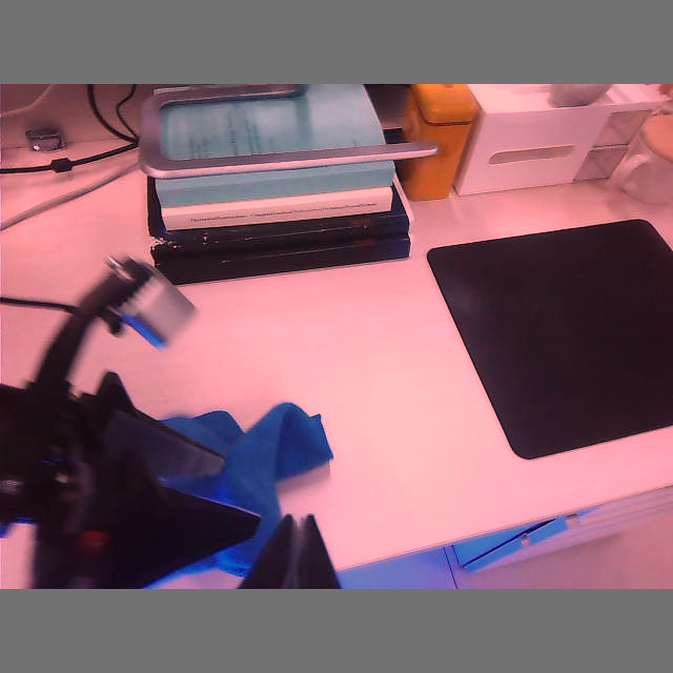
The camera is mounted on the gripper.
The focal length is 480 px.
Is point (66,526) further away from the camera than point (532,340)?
No.
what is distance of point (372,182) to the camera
54 centimeters.
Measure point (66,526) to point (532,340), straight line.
47 centimeters.
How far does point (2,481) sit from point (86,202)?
51 centimeters.
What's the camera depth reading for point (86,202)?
60 centimeters.
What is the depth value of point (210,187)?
50 centimeters.
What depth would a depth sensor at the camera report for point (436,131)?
56 centimeters.
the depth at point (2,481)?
19 centimeters.
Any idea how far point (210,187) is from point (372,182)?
18 centimeters.
